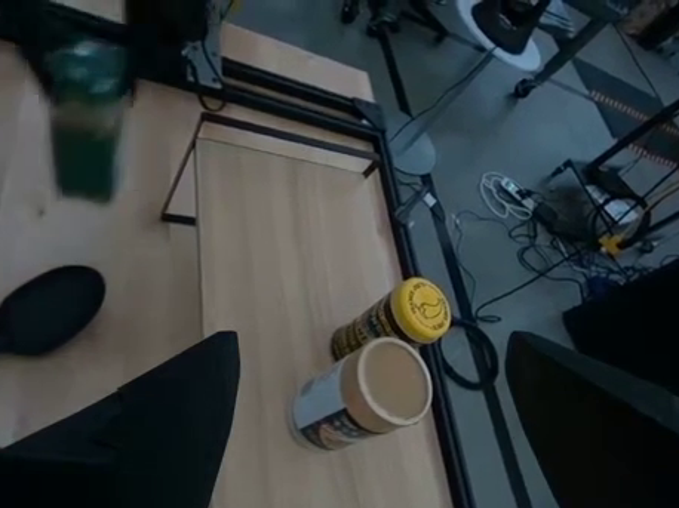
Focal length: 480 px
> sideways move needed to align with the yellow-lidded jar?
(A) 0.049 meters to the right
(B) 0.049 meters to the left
A
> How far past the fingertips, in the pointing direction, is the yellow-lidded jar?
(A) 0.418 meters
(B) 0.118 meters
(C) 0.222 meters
C
